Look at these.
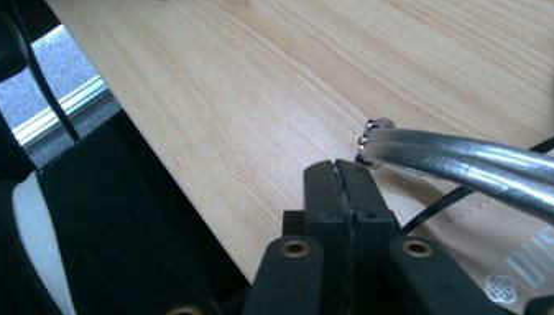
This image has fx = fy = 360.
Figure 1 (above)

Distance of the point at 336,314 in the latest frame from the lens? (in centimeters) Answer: 7.8 centimeters
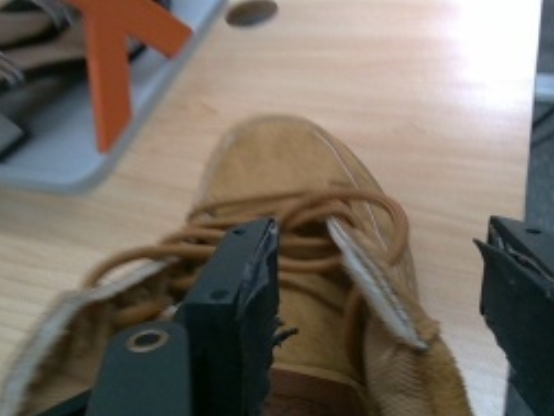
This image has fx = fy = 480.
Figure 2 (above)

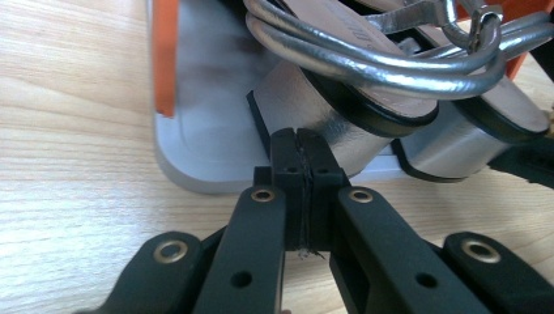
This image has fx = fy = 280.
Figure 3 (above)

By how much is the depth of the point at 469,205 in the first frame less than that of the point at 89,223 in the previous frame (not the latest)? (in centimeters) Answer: 22.6 centimeters
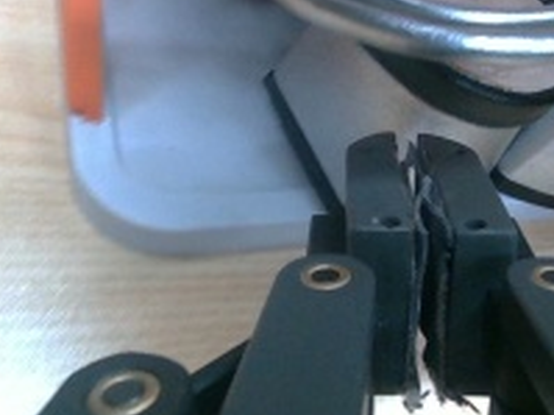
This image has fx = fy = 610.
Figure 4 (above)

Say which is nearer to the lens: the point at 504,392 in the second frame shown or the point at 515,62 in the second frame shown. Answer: The point at 504,392 in the second frame shown
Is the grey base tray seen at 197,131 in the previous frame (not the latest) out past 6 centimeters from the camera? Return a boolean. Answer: True
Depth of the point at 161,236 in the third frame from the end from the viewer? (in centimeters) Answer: 31.1 centimeters
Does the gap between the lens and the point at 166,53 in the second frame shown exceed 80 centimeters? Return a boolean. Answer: False
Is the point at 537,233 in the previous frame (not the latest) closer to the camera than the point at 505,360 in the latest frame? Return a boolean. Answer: False
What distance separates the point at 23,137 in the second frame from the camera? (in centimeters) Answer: 38.1 centimeters
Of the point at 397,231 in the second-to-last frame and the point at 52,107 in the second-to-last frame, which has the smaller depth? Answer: The point at 397,231 in the second-to-last frame
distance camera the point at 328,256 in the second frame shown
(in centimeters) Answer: 19.5 centimeters
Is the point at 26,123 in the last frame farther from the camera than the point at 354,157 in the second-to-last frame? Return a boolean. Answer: True
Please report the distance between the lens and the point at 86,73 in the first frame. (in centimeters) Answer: 117.2 centimeters
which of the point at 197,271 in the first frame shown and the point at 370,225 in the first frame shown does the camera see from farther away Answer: The point at 197,271 in the first frame shown
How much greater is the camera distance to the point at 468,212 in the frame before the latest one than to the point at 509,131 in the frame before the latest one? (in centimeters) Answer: 6.0 centimeters
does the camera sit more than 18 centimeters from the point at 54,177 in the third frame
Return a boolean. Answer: False
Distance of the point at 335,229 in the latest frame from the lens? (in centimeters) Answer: 9.5 centimeters
